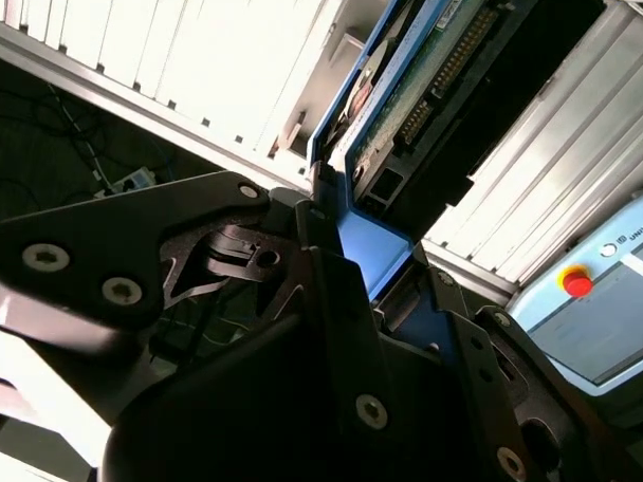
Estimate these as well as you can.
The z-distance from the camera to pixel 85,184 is 142.1 cm.
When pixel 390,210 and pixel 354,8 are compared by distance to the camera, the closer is pixel 390,210.
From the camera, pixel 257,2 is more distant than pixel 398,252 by 26.3 cm.
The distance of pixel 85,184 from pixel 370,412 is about 159.4 cm.
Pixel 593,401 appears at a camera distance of 184.2 cm.
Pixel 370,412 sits 6.7 cm from the camera.
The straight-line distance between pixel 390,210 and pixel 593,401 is 221.1 cm.
